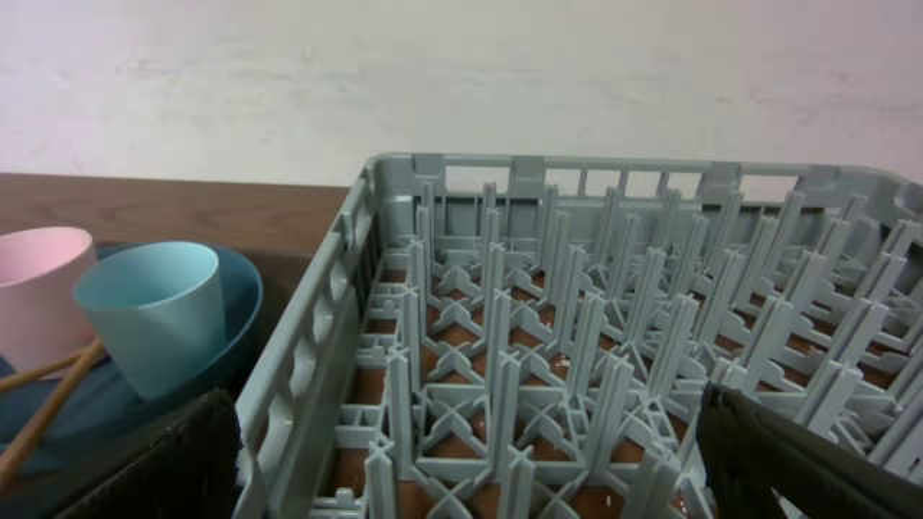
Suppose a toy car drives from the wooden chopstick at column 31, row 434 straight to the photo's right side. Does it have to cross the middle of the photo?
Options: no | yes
yes
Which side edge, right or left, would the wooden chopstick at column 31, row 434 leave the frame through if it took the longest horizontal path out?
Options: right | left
right
